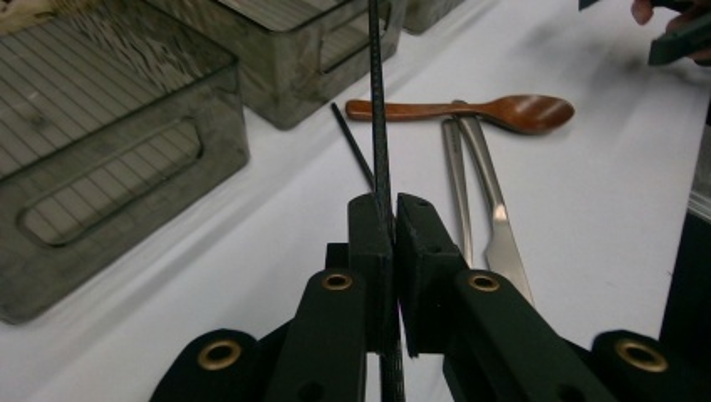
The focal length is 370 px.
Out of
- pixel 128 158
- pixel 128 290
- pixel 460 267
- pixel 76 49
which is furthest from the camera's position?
pixel 76 49

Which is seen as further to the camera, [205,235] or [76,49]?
[76,49]

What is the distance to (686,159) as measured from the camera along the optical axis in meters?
0.298

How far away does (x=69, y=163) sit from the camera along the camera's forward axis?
147 millimetres

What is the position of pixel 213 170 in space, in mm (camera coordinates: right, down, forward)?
(-86, -19, 222)

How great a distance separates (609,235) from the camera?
0.809ft

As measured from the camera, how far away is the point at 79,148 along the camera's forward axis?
14.7 centimetres

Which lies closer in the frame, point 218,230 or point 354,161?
point 218,230

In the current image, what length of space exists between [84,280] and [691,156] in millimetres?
444

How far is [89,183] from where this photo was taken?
224 millimetres

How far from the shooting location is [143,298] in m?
0.191

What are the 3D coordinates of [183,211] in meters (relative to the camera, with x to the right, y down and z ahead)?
(-0.105, 0.007, 0.223)

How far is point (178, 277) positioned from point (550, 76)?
35.8cm

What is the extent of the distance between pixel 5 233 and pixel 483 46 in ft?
1.262

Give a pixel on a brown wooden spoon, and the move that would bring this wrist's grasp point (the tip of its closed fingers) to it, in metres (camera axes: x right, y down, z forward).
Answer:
(503,109), offset (0.108, -0.080, 0.173)

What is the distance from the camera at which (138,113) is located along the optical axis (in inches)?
6.29

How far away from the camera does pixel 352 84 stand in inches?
12.06

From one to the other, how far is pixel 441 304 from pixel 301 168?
7.34 inches

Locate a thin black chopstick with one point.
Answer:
(378, 101)
